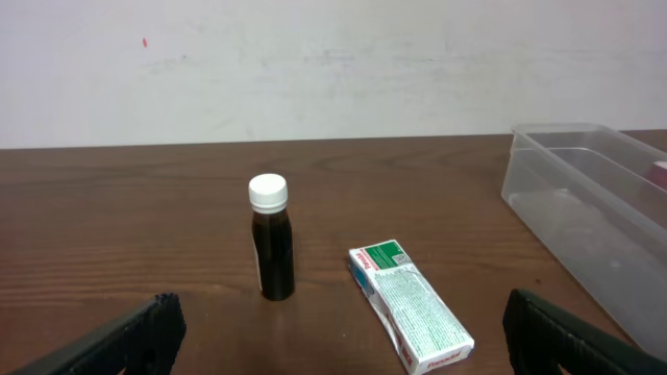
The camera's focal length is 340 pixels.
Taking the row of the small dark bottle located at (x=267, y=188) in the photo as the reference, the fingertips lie below it.
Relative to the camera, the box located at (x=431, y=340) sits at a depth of 24.3 cm.
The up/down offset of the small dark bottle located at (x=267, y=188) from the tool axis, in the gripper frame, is 4.2 cm down.
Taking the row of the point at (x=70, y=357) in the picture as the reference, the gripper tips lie above it.
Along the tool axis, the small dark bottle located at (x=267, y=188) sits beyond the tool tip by 16.2 cm.
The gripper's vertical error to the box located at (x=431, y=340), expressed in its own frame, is 13.3 cm down.
